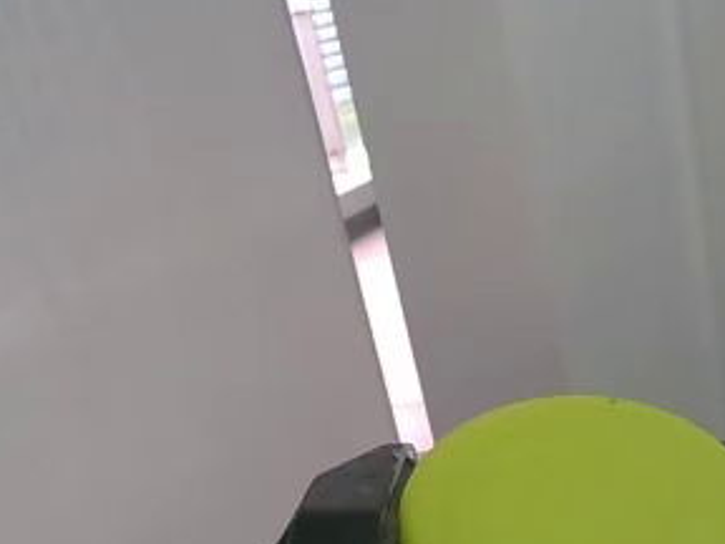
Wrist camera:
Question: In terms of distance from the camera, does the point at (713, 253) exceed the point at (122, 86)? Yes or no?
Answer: yes

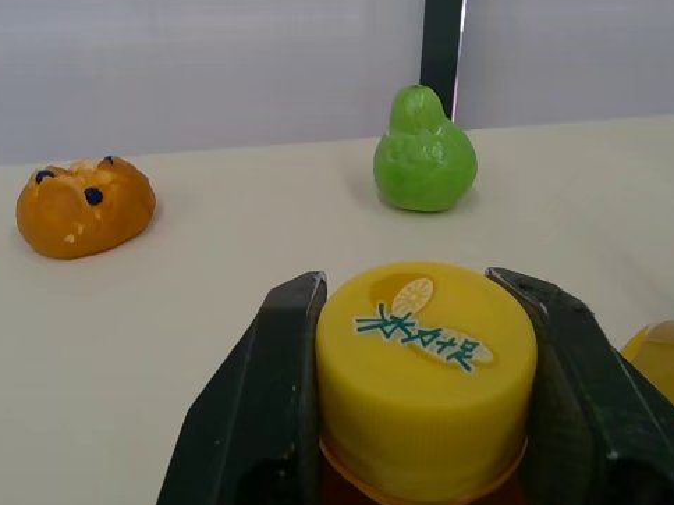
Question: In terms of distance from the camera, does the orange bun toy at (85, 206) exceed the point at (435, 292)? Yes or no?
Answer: yes

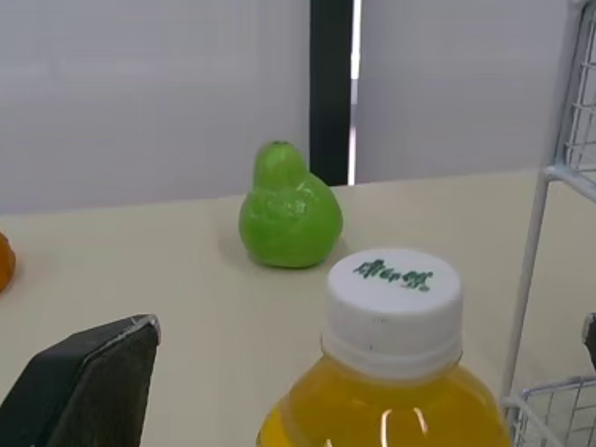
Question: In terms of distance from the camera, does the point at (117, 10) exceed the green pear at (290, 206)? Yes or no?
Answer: yes

